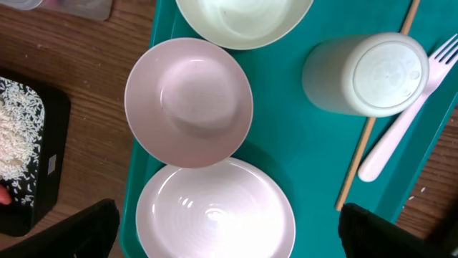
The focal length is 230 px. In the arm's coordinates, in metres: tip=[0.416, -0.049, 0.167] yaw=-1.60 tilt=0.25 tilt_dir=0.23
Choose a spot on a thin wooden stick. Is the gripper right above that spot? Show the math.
Thin wooden stick: at (344, 190)
Spot straight below the gripper: (238, 138)
Error right in the picture: about 0.120 m
Error up in the picture: about -0.066 m
Picture right, in the arm's axes = (cos(yaw), sin(yaw)) = (cos(-1.60), sin(-1.60)) = (-0.029, -1.000)
Picture up, in the arm's axes = (-sin(yaw), cos(yaw)) = (1.000, -0.029)
Move = error right * picture right + error up * picture up = 0.120 * (-0.029, -1.000) + (-0.066) * (1.000, -0.029) = (-0.069, -0.118) m
Target = tip + move = (0.416, -0.049) + (-0.069, -0.118) = (0.347, -0.167) m
Distance to move = sqrt((-0.069)^2 + (-0.118)^2) = 0.137 m
Lined up (within 0.02 m)? 0.137 >= 0.02, so no
